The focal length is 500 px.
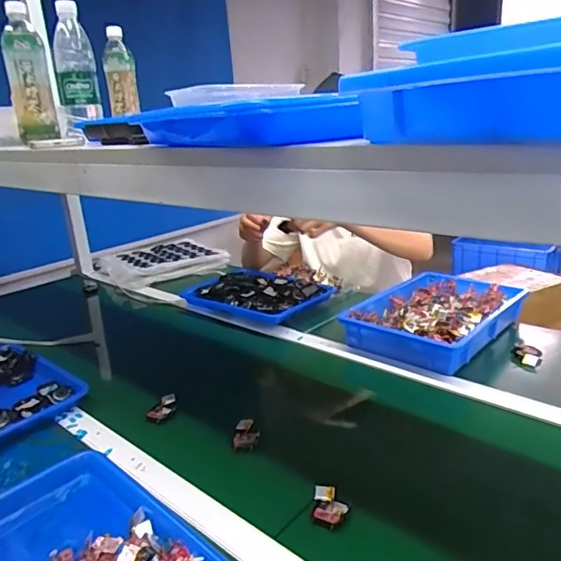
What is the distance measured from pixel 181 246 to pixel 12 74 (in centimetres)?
85.5

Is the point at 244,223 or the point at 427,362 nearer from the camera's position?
the point at 427,362

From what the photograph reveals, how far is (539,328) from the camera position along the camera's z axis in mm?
2278

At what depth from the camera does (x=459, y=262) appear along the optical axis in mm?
2778

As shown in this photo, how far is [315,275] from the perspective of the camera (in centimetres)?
124.0

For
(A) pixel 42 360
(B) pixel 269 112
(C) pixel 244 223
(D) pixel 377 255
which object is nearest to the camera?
(B) pixel 269 112

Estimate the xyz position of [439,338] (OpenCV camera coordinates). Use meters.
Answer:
(0.271, 0.100, 0.845)

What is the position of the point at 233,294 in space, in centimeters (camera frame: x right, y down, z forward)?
(-10.8, 3.2, 114.7)

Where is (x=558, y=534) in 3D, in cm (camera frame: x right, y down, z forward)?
(29.3, 26.9, 52.4)

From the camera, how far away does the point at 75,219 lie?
1.391m

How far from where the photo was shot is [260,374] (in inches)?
48.38

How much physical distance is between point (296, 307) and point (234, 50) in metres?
1.703

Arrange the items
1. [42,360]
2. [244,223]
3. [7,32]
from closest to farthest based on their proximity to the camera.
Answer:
[7,32] < [42,360] < [244,223]

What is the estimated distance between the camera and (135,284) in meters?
1.312

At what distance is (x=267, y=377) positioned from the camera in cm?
122.1

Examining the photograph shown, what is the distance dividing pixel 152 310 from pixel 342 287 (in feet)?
1.800

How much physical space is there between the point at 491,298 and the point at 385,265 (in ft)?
1.165

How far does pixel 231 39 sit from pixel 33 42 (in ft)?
5.627

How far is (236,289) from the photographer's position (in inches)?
45.89

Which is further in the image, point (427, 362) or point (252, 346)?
point (252, 346)

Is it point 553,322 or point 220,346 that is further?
point 553,322

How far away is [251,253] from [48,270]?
114.6cm

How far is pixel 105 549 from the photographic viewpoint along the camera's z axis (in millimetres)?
518
